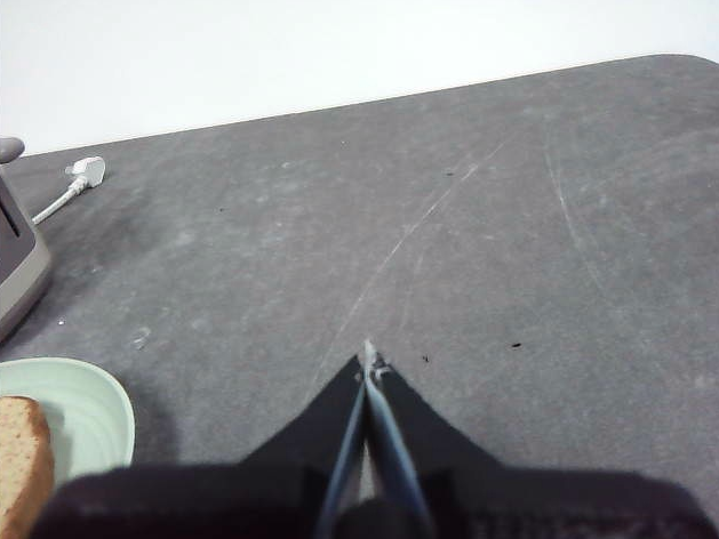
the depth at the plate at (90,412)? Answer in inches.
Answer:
11.5 inches
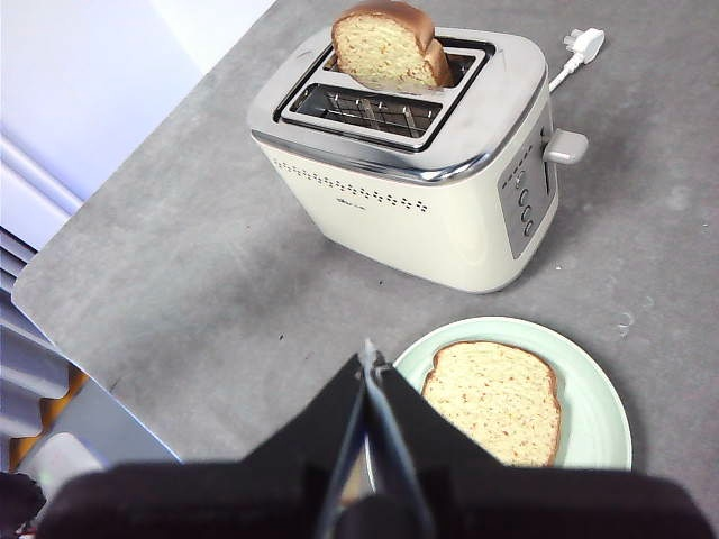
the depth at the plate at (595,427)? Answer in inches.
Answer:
15.3 inches
